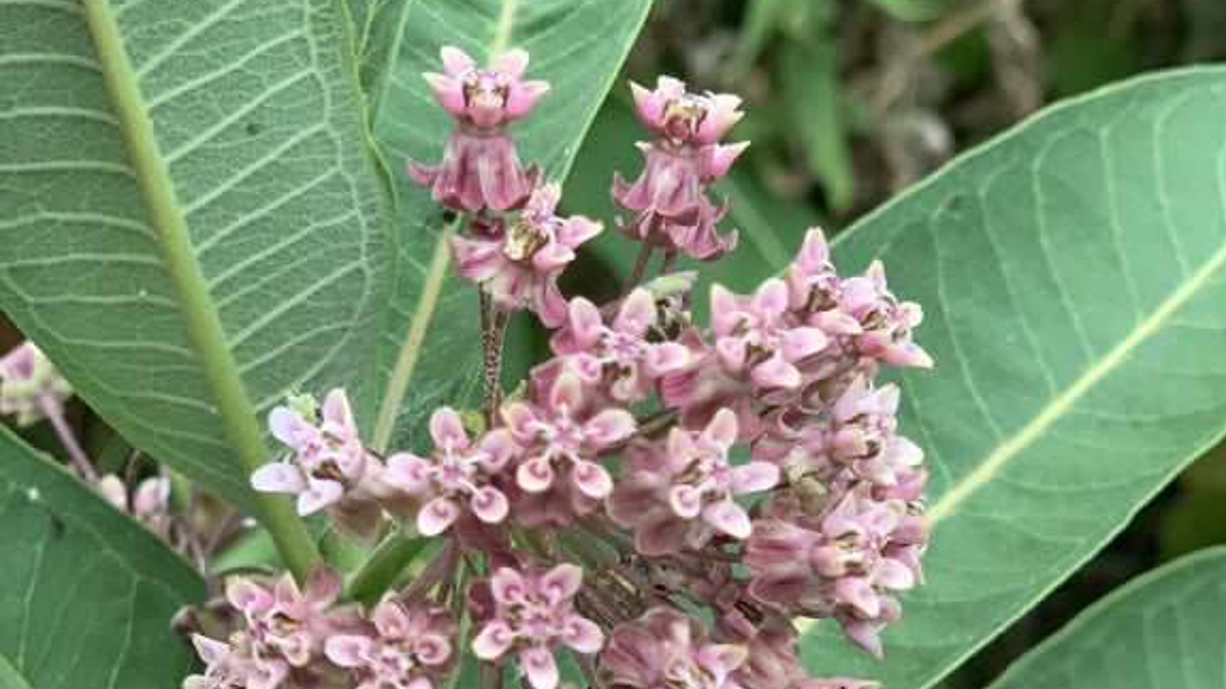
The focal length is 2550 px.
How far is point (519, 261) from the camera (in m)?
0.207
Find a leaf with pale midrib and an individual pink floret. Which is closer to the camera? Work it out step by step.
Leaf with pale midrib: pixel (1105, 325), depth: about 27.1 cm
Individual pink floret: pixel (681, 169), depth: about 21.8 cm
Depths: 21.8 < 27.1
Closer: individual pink floret
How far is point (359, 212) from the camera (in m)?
0.213
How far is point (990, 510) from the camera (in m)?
0.261
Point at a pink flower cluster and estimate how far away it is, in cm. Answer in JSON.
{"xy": [595, 536], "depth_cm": 21.5}
